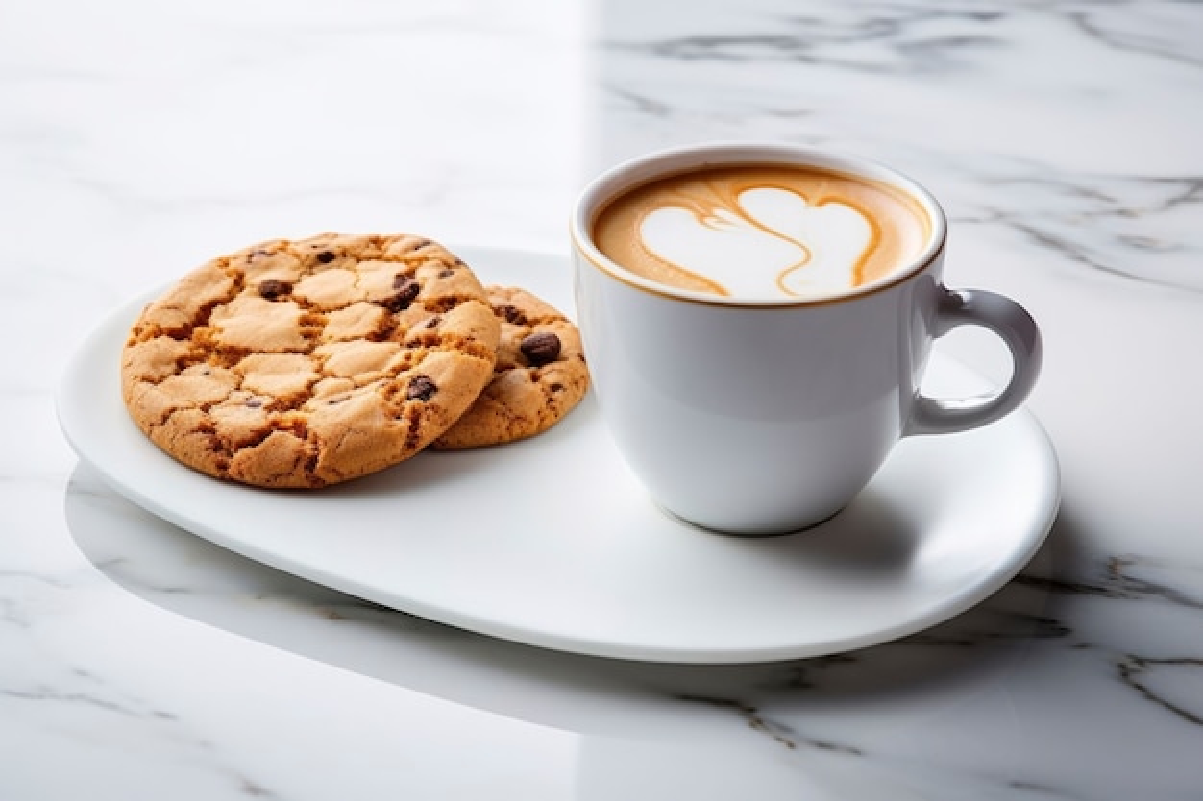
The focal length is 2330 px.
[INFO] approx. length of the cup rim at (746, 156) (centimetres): 9.0
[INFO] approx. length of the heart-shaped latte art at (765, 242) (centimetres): 5.3
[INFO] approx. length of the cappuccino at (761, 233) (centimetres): 7.9
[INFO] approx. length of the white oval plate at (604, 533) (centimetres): 21.7
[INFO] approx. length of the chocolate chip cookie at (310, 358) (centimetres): 9.4
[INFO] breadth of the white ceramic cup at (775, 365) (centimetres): 8.6
